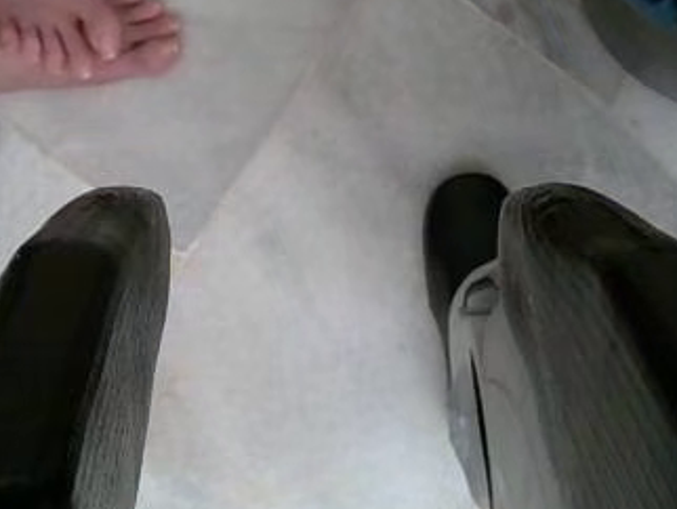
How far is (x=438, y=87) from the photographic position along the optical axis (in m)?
0.614

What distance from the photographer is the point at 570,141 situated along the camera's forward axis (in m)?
0.610

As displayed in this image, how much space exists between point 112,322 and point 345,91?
0.564m

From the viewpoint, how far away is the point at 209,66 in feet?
2.051

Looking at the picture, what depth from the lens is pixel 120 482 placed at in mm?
78

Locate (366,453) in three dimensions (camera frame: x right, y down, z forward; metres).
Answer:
(0.019, 0.142, 0.640)

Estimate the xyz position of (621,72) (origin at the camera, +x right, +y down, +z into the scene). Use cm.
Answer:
(19.8, -12.9, 60.3)

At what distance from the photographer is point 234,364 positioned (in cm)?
64.6

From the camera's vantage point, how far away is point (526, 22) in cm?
60.4

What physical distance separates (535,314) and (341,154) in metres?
0.534

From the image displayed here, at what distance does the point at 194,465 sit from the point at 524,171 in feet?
1.079

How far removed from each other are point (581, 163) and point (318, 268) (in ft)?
0.660

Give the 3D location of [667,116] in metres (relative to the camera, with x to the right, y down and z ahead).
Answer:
(0.228, -0.097, 0.602)

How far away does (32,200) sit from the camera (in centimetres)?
65.1

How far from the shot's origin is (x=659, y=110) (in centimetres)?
60.3

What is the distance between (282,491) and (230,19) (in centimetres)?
35.2

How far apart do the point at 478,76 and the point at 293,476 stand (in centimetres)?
32.2

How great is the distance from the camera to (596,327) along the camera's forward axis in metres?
0.077
